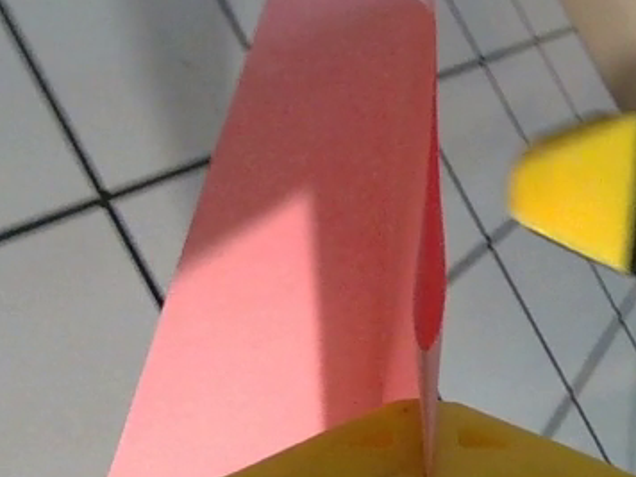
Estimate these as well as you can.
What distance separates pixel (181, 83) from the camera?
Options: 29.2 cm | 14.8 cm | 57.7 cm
29.2 cm

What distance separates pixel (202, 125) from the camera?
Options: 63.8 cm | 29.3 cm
29.3 cm

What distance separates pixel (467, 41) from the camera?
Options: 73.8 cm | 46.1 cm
46.1 cm

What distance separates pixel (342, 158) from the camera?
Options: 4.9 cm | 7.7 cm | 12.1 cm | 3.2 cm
12.1 cm

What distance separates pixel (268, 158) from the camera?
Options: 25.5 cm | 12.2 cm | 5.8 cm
12.2 cm

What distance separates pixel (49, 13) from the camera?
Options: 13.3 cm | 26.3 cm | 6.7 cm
26.3 cm

